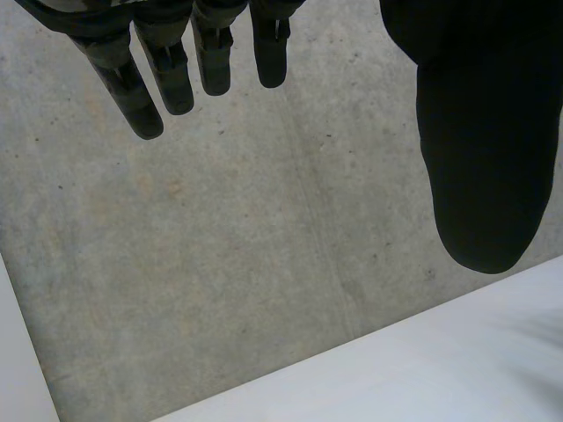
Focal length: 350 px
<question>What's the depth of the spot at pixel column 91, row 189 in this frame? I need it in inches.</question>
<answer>24.9 in</answer>
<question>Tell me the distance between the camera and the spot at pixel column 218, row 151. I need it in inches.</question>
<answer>26.6 in</answer>
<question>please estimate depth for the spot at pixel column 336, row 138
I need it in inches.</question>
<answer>28.4 in</answer>
